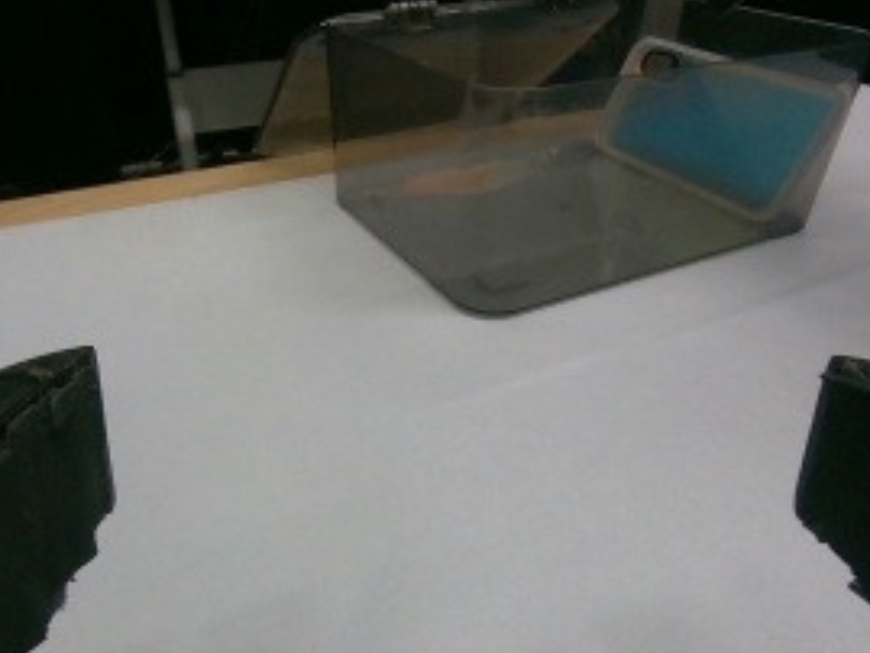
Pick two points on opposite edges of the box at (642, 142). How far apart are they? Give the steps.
Actual size ≈ 25.5 cm
Endpoints: (338, 169), (838, 126)
Apparent size = √((838 - 338)² + (169 - 126)²) = 502 px
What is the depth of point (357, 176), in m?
0.378
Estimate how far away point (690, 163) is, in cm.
31.4
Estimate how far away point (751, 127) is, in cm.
32.0
